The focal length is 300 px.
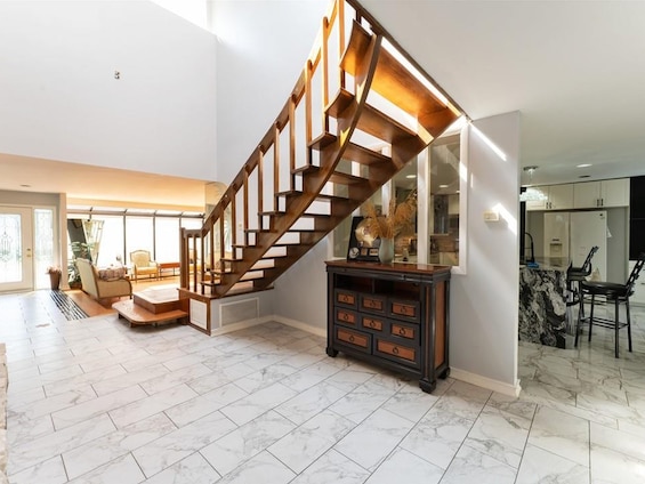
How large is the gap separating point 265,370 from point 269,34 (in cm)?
491

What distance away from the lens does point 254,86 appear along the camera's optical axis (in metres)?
4.95

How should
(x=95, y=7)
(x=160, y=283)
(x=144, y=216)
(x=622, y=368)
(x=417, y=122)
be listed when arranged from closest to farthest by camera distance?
(x=417, y=122) → (x=622, y=368) → (x=95, y=7) → (x=160, y=283) → (x=144, y=216)

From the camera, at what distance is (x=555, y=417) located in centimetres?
231

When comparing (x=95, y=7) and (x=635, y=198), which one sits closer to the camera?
(x=95, y=7)

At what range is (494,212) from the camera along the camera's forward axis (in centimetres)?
267

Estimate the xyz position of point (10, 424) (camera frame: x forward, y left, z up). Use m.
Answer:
(2.05, 2.25, -1.31)

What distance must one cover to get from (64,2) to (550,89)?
19.7 ft

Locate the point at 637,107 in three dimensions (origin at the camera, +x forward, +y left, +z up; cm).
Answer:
(250, -250, 107)

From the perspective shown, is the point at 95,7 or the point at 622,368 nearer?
the point at 622,368

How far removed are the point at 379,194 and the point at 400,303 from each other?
136 centimetres

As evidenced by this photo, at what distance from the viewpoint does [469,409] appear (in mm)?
2398

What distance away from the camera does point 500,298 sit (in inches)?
105

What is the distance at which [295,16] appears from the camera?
4.35 m

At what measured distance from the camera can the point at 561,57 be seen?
1.70 meters

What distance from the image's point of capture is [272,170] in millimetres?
4651

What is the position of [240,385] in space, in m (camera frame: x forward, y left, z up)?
(2.68, 0.75, -1.30)

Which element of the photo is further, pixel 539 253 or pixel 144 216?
pixel 144 216

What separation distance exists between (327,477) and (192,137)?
5.45 meters

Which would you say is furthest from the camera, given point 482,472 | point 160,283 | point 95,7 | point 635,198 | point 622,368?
point 160,283

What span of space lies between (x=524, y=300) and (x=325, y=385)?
2.81 metres

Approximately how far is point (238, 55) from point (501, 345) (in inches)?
227

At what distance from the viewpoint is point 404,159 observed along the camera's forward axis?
2798 millimetres
